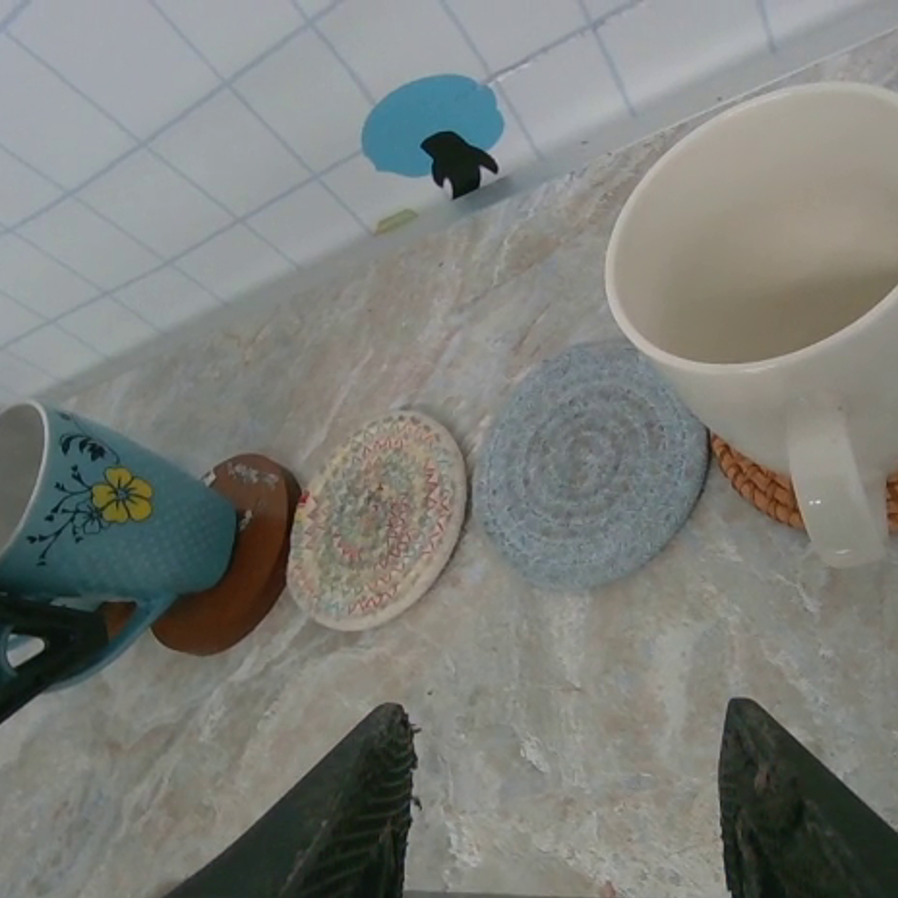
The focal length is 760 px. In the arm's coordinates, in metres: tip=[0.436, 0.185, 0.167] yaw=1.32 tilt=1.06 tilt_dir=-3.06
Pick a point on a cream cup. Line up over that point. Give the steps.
Cream cup: at (792, 252)
Where the gripper would land: (845, 822)
Error right in the picture ~ 0.026 m, after correcting for the viewing angle (in raw pixels, the point is left of the landing spot)
Error up in the picture ~ 0.150 m
Picture right, in the arm's axes = (cos(yaw), sin(yaw)) = (cos(1.32), sin(1.32)) = (0.248, 0.969)
Picture up, in the arm's axes = (-sin(yaw), cos(yaw)) = (-0.969, 0.248)
Move = error right * picture right + error up * picture up = 0.026 * (0.248, 0.969) + 0.150 * (-0.969, 0.248) = (-0.139, 0.062) m
Goal = tip + move = (0.436, 0.185) + (-0.139, 0.062) = (0.297, 0.247) m
Distance to move = sqrt((-0.139)**2 + 0.062**2) = 0.152 m
Lined up to begin with (within 0.02 m)? 0.152 >= 0.02, so no
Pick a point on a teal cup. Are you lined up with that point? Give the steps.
Teal cup: at (86, 513)
Where the gripper would land: (845, 822)
Error right in the picture ~ -0.258 m
Error up in the picture ~ 0.118 m
Picture right, in the arm's axes = (cos(yaw), sin(yaw)) = (cos(1.32), sin(1.32)) = (0.248, 0.969)
Picture up, in the arm's axes = (-sin(yaw), cos(yaw)) = (-0.969, 0.248)
Move = error right * picture right + error up * picture up = -0.258 * (0.248, 0.969) + 0.118 * (-0.969, 0.248) = (-0.178, -0.221) m
Goal = tip + move = (0.436, 0.185) + (-0.178, -0.221) = (0.258, -0.036) m
Distance to move = sqrt((-0.178)**2 + (-0.221)**2) = 0.284 m
Lined up (within 0.02 m)? 0.284 >= 0.02, so no
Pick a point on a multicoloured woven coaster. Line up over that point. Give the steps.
Multicoloured woven coaster: at (378, 519)
Where the gripper would land: (845, 822)
Error right in the picture ~ -0.184 m
Error up in the picture ~ 0.135 m
Picture right, in the arm's axes = (cos(yaw), sin(yaw)) = (cos(1.32), sin(1.32)) = (0.248, 0.969)
Picture up, in the arm's axes = (-sin(yaw), cos(yaw)) = (-0.969, 0.248)
Move = error right * picture right + error up * picture up = -0.184 * (0.248, 0.969) + 0.135 * (-0.969, 0.248) = (-0.176, -0.145) m
Goal = tip + move = (0.436, 0.185) + (-0.176, -0.145) = (0.260, 0.040) m
Distance to move = sqrt((-0.176)**2 + (-0.145)**2) = 0.228 m
Lined up to begin with (within 0.02 m)? 0.228 >= 0.02, so no
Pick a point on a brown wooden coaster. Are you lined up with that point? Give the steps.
Brown wooden coaster: at (242, 562)
Where the gripper would land: (845, 822)
Error right in the picture ~ -0.268 m
Error up in the picture ~ 0.127 m
Picture right, in the arm's axes = (cos(yaw), sin(yaw)) = (cos(1.32), sin(1.32)) = (0.248, 0.969)
Picture up, in the arm's axes = (-sin(yaw), cos(yaw)) = (-0.969, 0.248)
Move = error right * picture right + error up * picture up = -0.268 * (0.248, 0.969) + 0.127 * (-0.969, 0.248) = (-0.190, -0.228) m
Goal = tip + move = (0.436, 0.185) + (-0.190, -0.228) = (0.246, -0.043) m
Distance to move = sqrt((-0.190)**2 + (-0.228)**2) = 0.297 m
Lined up (within 0.02 m)? 0.297 >= 0.02, so no
